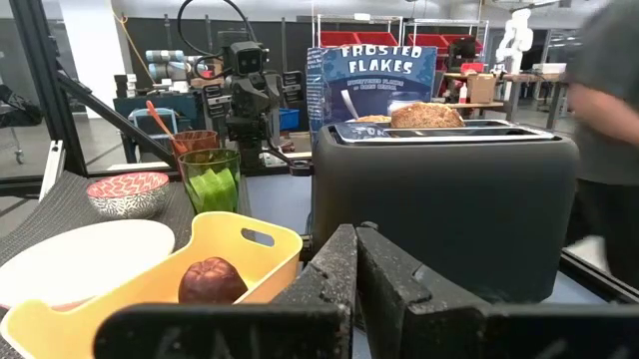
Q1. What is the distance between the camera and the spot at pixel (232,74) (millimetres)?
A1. 581 mm

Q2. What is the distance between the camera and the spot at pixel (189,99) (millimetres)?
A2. 2627 mm

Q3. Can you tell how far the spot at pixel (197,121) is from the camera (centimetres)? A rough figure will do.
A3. 270 cm

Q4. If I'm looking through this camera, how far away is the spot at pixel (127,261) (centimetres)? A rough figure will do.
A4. 40 cm

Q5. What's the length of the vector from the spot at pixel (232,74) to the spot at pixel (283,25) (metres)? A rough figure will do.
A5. 4.20 m

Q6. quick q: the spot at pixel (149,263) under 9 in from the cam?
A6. no

